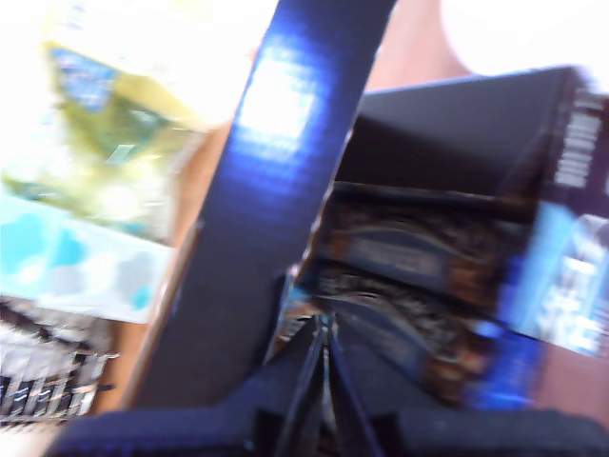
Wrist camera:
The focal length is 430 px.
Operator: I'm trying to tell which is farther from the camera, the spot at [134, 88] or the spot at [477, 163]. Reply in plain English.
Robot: From the camera's viewpoint, the farther of the spot at [134, 88] and the spot at [477, 163] is the spot at [134, 88].
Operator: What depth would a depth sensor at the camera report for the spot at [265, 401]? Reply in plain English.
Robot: The z-distance from the camera to the spot at [265, 401] is 82 mm.
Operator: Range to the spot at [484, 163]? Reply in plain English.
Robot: Seen from the camera, the spot at [484, 163] lies at a depth of 155 mm.
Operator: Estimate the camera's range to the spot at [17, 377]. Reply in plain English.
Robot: The range from the camera to the spot at [17, 377] is 523 mm.
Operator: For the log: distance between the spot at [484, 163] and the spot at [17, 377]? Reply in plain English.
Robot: The direct distance between the spot at [484, 163] and the spot at [17, 377] works out to 593 mm.
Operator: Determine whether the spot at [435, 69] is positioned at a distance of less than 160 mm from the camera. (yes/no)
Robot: no
